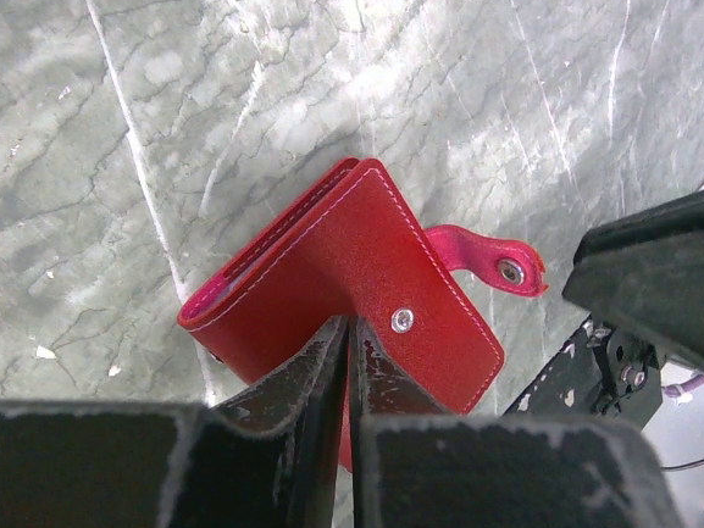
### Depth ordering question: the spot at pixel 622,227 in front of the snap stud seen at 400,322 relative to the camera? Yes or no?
Yes.

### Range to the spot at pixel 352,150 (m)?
~0.160 meters.

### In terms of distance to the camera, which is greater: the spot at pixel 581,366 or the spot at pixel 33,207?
The spot at pixel 581,366.

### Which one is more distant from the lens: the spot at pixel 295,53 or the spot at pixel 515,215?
The spot at pixel 515,215.

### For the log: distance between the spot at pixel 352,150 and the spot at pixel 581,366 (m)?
~0.193 meters.

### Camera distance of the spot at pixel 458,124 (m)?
~0.182 meters.

